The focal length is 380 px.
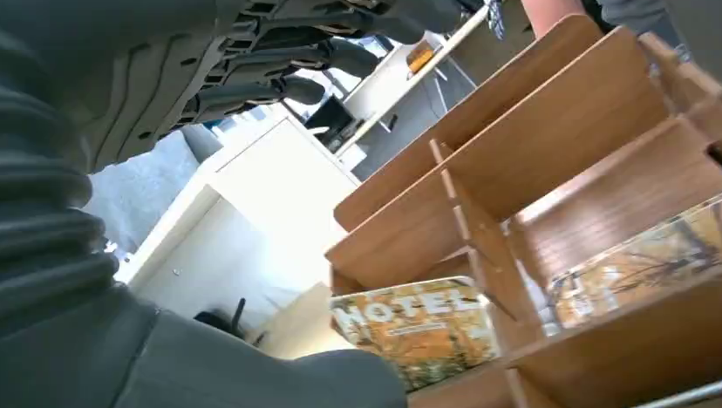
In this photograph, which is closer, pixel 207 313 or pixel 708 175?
pixel 708 175

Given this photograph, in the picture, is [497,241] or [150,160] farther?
[150,160]

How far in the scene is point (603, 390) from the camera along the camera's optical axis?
130 millimetres

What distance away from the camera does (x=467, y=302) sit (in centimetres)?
12.2

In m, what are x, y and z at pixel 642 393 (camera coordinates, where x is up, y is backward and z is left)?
(-0.068, -0.129, -0.101)

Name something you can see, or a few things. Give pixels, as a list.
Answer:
- clear sleeve (640, 265)
- box (552, 134)

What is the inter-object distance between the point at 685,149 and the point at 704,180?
0.74 inches

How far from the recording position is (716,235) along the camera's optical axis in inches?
5.38

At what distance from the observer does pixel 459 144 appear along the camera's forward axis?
222 millimetres

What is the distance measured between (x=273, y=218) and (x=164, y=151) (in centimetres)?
80.3

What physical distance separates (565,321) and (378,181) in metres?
0.132

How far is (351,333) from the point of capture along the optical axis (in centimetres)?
14.1

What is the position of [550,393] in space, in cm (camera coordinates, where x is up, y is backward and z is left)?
(-7.1, -13.5, -7.0)

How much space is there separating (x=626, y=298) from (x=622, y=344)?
0.038 meters

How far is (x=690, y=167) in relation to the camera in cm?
15.7

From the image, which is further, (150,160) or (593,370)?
(150,160)

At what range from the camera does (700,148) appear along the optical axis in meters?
0.158

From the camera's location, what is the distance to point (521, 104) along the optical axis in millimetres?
178
